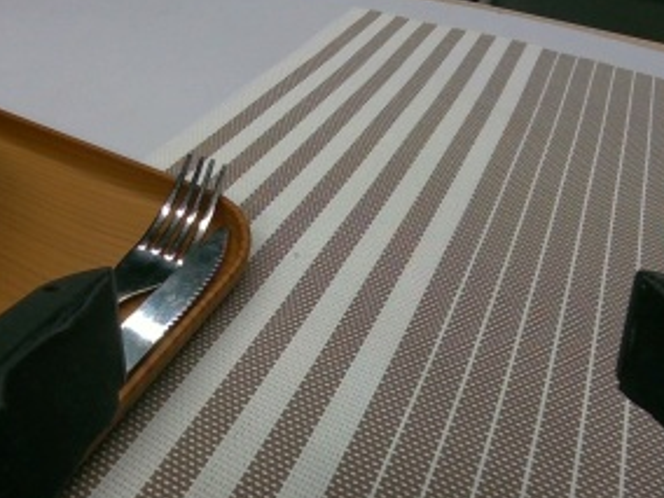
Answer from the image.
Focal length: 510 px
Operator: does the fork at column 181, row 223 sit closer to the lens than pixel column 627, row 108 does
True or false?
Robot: true
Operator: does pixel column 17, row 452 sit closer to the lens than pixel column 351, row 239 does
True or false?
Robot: true
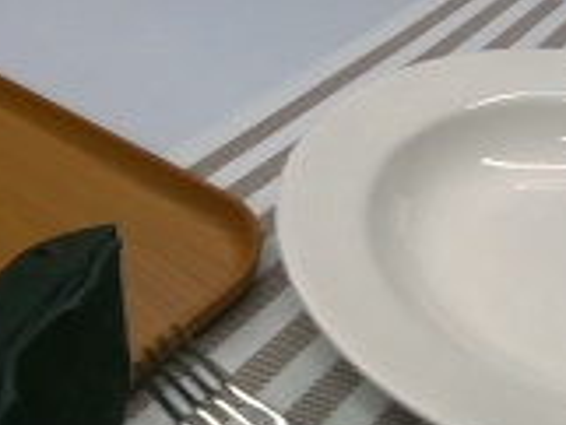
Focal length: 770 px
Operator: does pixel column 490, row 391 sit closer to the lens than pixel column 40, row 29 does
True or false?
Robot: true
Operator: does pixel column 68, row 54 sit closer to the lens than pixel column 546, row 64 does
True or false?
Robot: false
